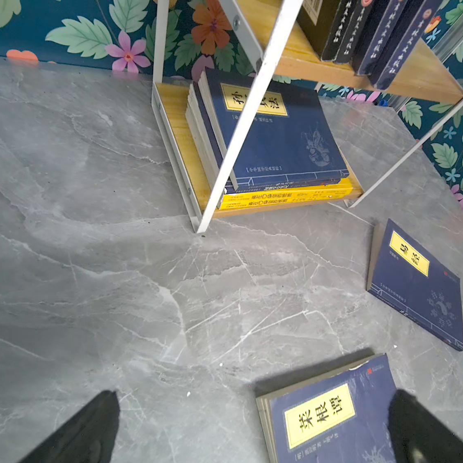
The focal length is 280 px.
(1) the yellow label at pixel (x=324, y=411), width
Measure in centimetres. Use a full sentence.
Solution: The width of the yellow label at pixel (x=324, y=411) is 3.4 cm.
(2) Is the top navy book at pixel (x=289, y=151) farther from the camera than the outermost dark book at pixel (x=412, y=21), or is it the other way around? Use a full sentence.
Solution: In terms of distance to the camera, between the top navy book at pixel (x=289, y=151) and the outermost dark book at pixel (x=412, y=21) the larger belongs to the top navy book.
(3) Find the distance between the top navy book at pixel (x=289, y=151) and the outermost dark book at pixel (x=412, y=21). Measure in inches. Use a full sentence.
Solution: The direct distance between the top navy book at pixel (x=289, y=151) and the outermost dark book at pixel (x=412, y=21) works out to 6.7 in.
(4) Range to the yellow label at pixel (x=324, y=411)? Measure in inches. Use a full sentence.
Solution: From where the picture was taken, the yellow label at pixel (x=324, y=411) is about 11.5 in away.
